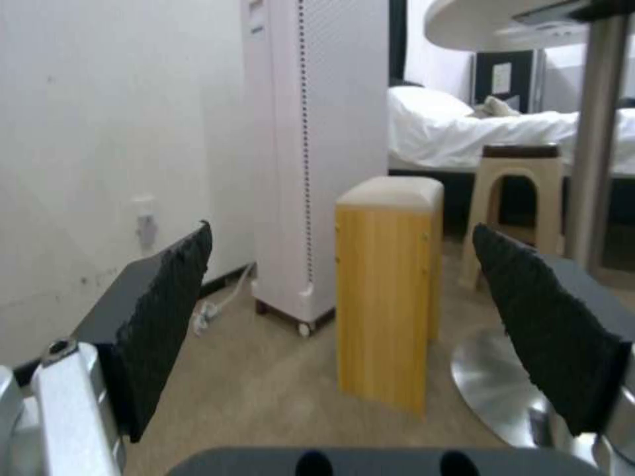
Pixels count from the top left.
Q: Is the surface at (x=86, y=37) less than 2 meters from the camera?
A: Yep.
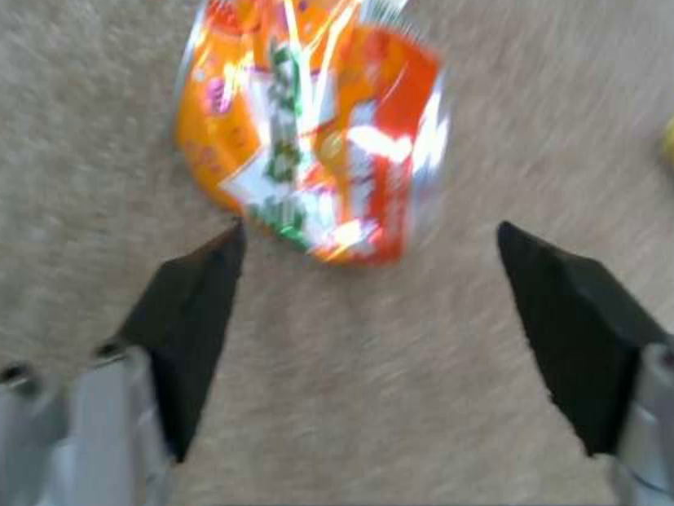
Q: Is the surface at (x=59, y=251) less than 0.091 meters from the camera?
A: Nope.
